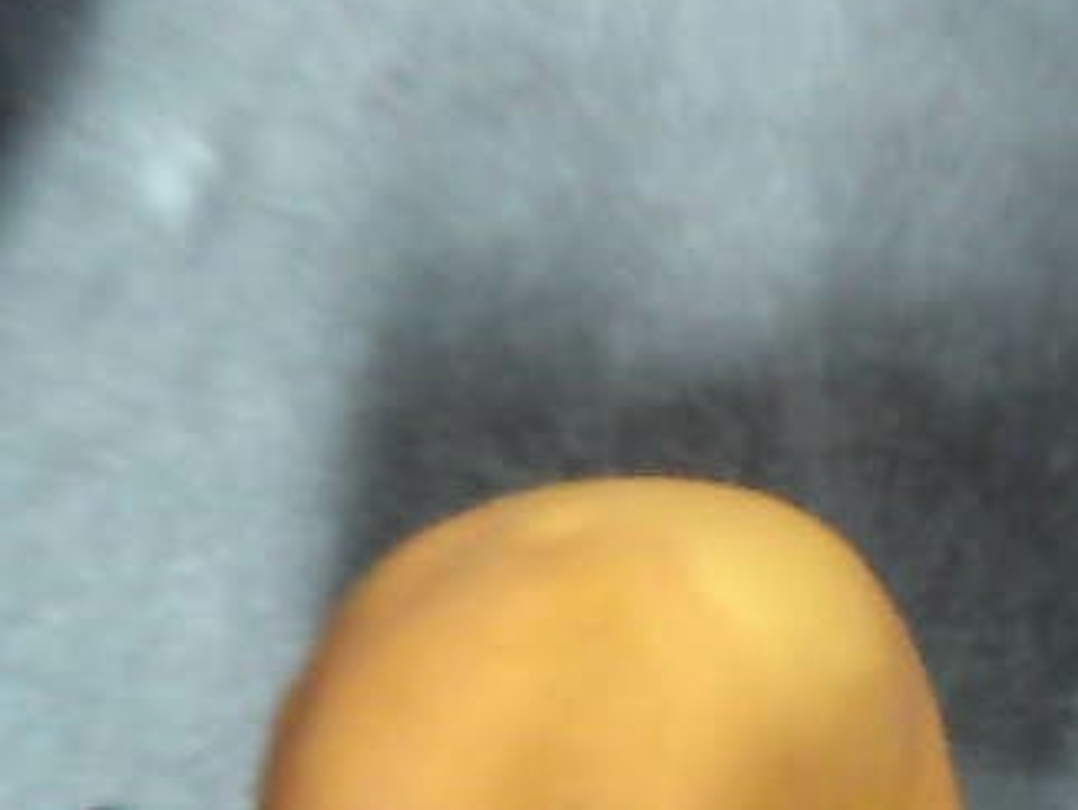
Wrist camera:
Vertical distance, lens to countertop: 14.9 centimeters
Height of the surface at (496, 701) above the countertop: 4.6 centimeters
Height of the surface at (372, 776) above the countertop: 4.7 centimeters
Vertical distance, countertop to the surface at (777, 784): 4.4 centimeters
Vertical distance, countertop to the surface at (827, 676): 3.8 centimeters
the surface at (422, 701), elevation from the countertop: 4.5 centimeters
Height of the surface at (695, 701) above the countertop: 4.4 centimeters
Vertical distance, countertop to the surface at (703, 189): 0.0 centimeters
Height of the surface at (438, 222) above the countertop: 0.0 centimeters
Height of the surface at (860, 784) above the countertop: 3.9 centimeters
